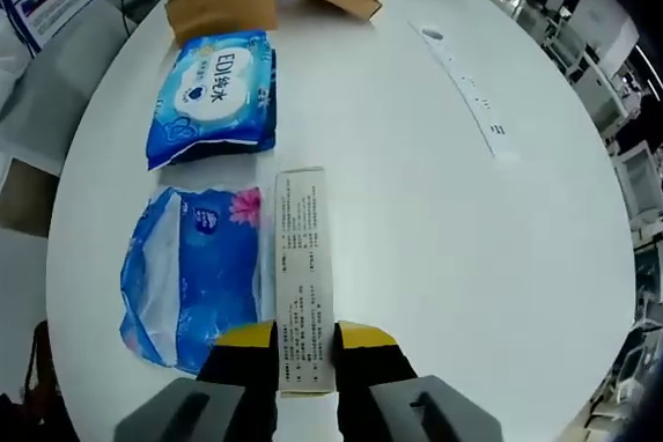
Q: For a two-finger grasp, how wide is the long white carton, in inches?
A: 1.0 inches
Q: What depth would a depth sensor at the camera report for the blue-and-white soft wipes pack, in inches?
A: 7.4 inches
Q: Estimate the camera's range to the long white carton. I need it in inches.
A: 4.6 inches
